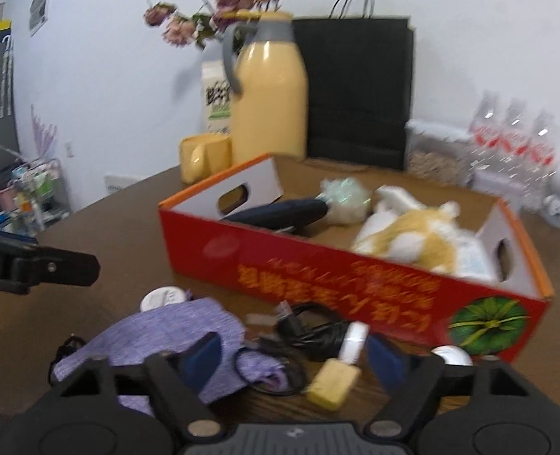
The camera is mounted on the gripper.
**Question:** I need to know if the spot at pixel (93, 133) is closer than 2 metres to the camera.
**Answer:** Yes.

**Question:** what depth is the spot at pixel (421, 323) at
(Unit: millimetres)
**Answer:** 196 millimetres.

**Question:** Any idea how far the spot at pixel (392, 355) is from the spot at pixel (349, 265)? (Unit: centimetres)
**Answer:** 10.6 centimetres.

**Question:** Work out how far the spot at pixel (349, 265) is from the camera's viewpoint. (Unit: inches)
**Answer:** 7.9 inches.

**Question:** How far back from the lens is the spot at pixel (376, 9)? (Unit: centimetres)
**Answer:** 53.0 centimetres.

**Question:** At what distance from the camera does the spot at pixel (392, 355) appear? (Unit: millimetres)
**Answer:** 98 millimetres.

